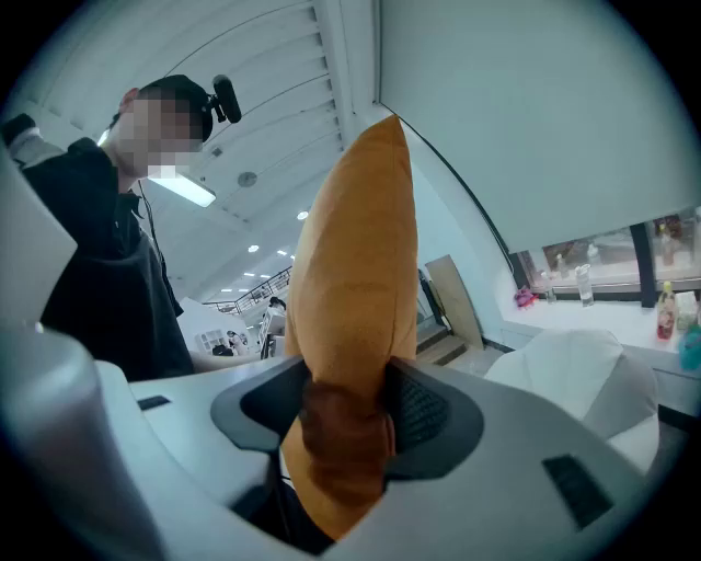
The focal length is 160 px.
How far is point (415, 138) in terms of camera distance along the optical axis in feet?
3.701

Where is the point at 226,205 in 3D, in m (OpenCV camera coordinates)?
(-1.695, -0.996, 1.869)

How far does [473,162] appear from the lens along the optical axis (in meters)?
0.846

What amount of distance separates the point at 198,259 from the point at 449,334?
13.604 ft

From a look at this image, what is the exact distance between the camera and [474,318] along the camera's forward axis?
4.573 ft

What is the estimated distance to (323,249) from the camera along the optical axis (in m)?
0.088

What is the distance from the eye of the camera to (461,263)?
4.208 feet

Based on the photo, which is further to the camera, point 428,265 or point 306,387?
point 428,265

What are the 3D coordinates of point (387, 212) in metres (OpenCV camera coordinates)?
(0.021, -0.036, 0.086)

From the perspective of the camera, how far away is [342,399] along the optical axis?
7.5cm

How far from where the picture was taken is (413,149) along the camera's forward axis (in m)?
1.131

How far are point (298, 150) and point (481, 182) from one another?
78.79 inches

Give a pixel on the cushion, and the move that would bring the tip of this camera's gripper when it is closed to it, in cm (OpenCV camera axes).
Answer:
(357, 251), offset (1.1, -6.6, -2.2)

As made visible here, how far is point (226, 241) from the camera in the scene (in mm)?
2511

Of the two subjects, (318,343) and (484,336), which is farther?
(484,336)

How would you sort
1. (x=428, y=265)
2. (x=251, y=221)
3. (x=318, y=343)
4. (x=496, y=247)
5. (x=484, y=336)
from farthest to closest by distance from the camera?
(x=251, y=221) > (x=428, y=265) > (x=484, y=336) > (x=496, y=247) > (x=318, y=343)

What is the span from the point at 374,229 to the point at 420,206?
5.436ft

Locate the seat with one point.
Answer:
[570, 362]

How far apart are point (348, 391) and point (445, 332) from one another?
2263 millimetres
